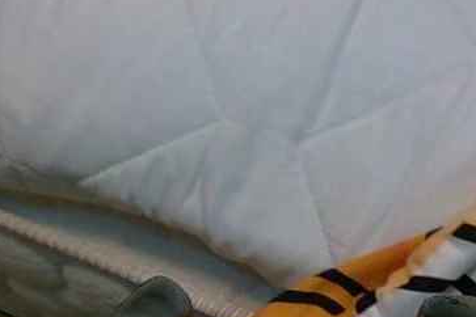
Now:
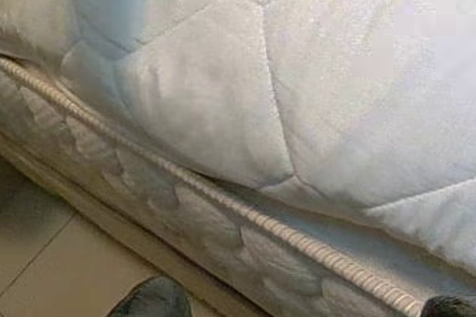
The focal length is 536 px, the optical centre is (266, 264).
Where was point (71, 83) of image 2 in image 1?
out of view
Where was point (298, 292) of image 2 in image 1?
[44, 287]
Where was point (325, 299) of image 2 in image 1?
[70, 288]
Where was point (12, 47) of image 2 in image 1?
out of view
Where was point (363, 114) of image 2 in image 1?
[63, 85]
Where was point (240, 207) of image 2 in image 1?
out of view
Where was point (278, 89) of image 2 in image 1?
out of view
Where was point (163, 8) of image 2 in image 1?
out of view
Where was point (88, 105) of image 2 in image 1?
out of view
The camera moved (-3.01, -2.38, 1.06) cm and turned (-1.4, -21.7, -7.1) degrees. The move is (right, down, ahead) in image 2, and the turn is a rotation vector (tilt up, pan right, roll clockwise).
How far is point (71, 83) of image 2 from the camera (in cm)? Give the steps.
Same point in image 1: out of view, so can't triangulate
Estimated depth ~ 38.5 cm
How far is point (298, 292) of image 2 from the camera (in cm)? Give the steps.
Same point in image 1: (44, 287)
Lens distortion: small
Without the rotation = (44, 287) rotated by (1.4, 21.7, 7.1) degrees = (258, 259)
Shift in x = 258 - 298 = -40 px
Pixels from centre = 258 - 266 = -8 px
Depth = (focal length * move right - pixels from centre * move ahead) / shift = (536 * (-3.01) - (-8) * 1.06) / (-40) = (-1613.36 - (-8.48)) / (-40) = -1604.88 / (-40) = 40.1 cm
